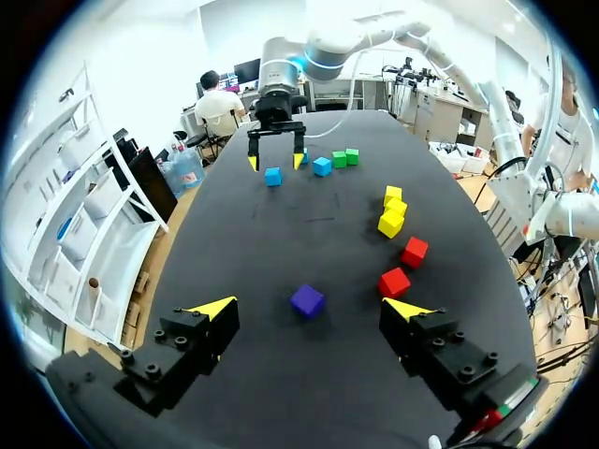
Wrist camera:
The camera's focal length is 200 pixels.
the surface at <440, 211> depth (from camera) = 0.336 metres.
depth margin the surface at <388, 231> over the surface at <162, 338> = 0.250 metres.
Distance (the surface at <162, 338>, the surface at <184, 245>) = 0.348 metres.
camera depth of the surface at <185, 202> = 1.749 metres.
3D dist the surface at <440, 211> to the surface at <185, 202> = 2.102 metres.
